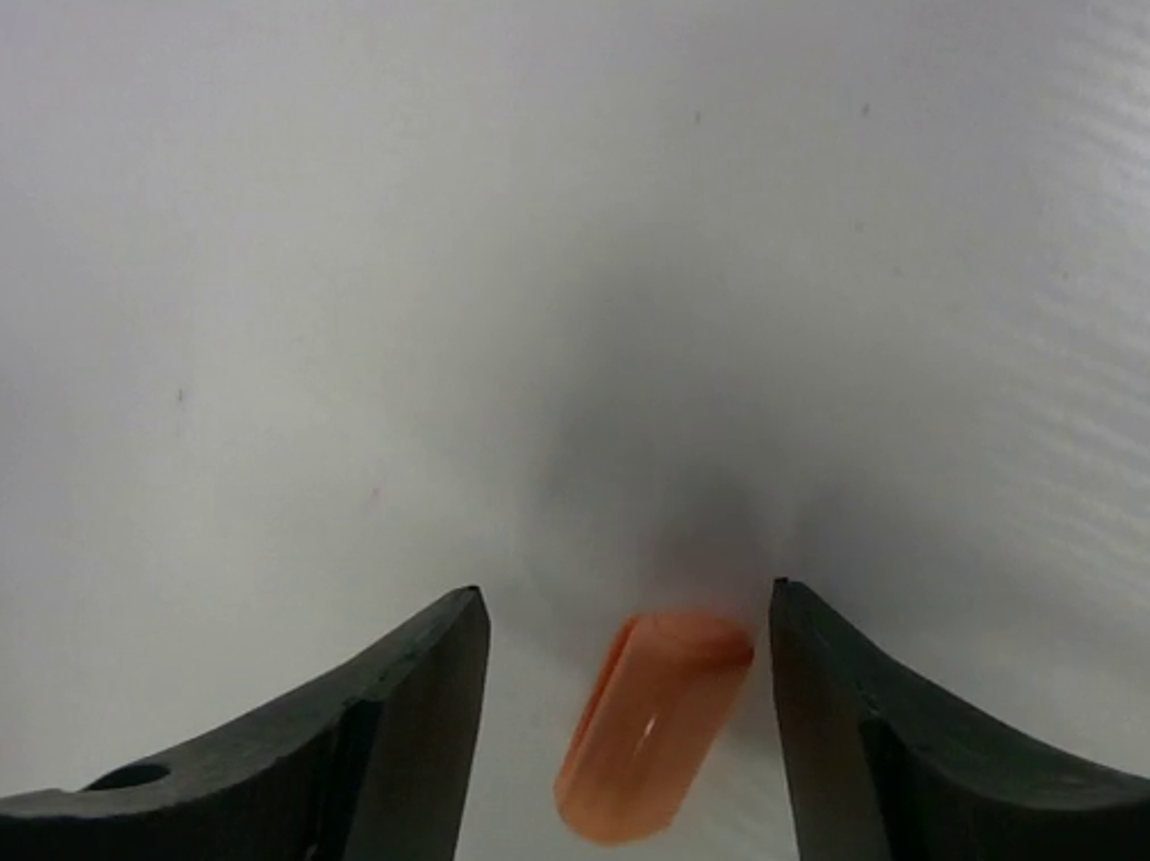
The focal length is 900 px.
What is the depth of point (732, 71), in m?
0.138
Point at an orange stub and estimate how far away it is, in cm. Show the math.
Location: (671, 675)
Edges: (600, 841), (699, 614)
Size in pixels = √((699 - 600)² + (841 - 614)²) = 248 px
Physical size ≈ 4.1 cm
Depth = focal length × physical size / size in pixels = 900 × 4.1 / 248 = 14.9 cm
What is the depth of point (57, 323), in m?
0.197
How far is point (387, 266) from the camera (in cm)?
16.5
